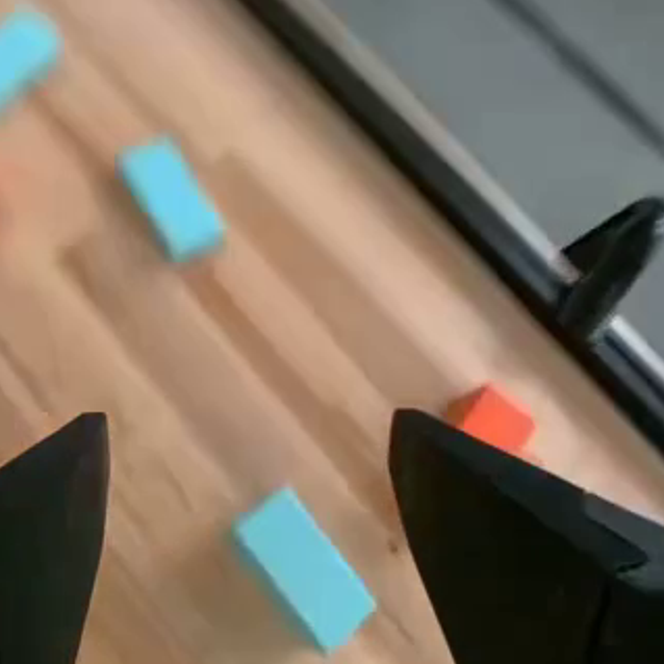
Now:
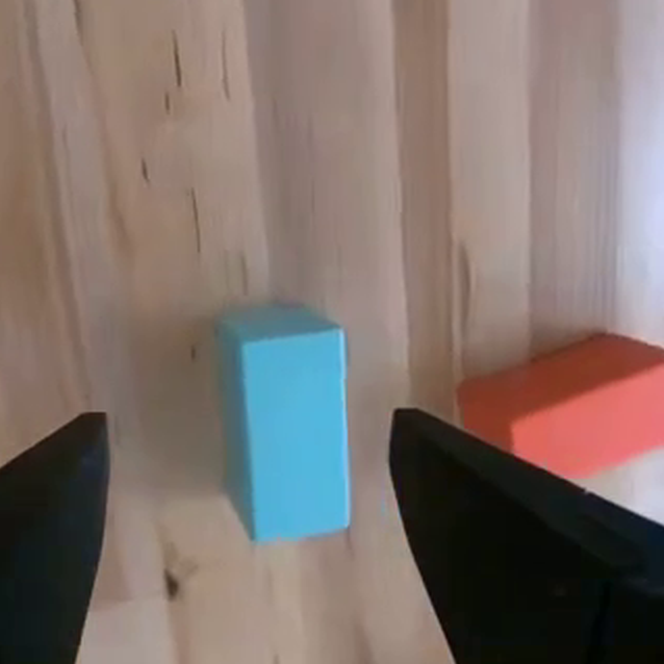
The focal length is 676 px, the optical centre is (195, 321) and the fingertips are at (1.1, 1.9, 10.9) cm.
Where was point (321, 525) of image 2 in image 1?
[357, 614]
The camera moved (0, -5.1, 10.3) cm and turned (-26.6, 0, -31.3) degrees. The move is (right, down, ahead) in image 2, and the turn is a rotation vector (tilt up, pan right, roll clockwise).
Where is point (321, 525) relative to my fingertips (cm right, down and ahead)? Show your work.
Match in image 1: (357, 614)
Lens distortion: small
Corrected for the turn = (357, 614) rotated by (26.6, 0, 31.3) degrees = (262, 334)
Shift in y = 334 − 525 = -191 px
Pixels from centre = 334 − 321 = 13 px
Depth = (focal length × move down − pixels from centre × move ahead) / shift = (676 × (-5.1) − 13 × 10.3) / (-191) = (-3447.6 − 133.9) / (-191) = -3581.5 / (-191) = 18.8 cm
Right of the camera = (x − centre x) × depth / focal length = (321 − 195) × 18.8 / 676 = 3.5 cm
Down from the camera = (y − centre y) × depth / focal length = (525 − 321) × 18.8 / 676 = 5.7 cm
Offset = (right, down, depth) − fingertips = (3.5, 5.7, 18.8) − (1.1, 1.9, 10.9) = (2.4, 3.8, 7.9) cm
Would closing now pinch that exact spot? no
